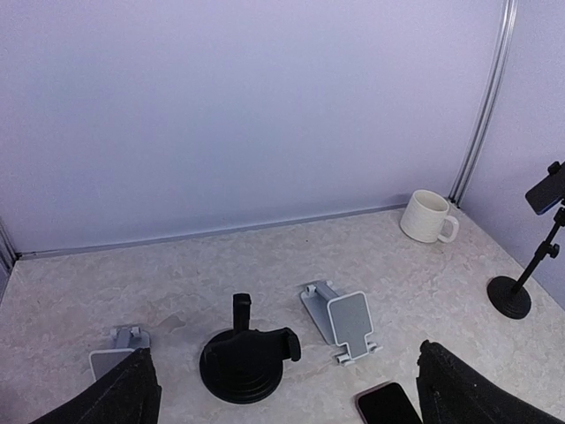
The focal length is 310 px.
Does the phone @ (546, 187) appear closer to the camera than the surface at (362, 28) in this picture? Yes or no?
Yes
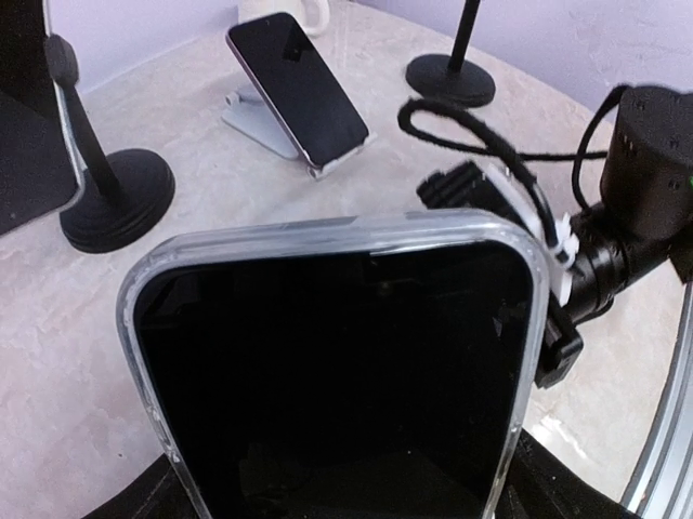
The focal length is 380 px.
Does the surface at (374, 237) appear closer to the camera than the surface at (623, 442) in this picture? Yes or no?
Yes
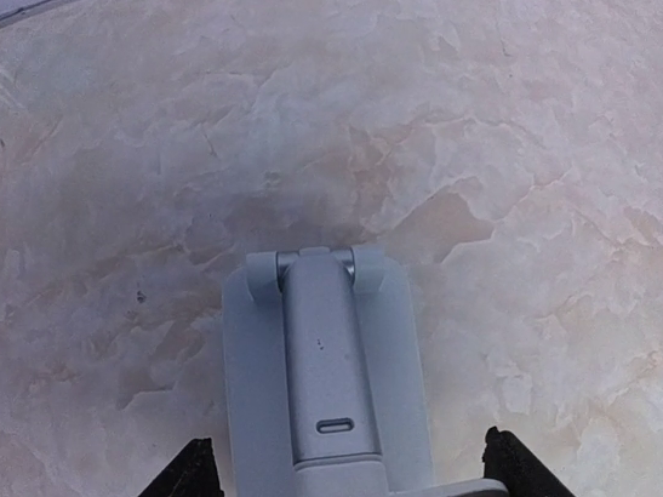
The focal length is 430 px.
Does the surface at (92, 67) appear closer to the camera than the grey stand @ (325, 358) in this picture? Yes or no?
No
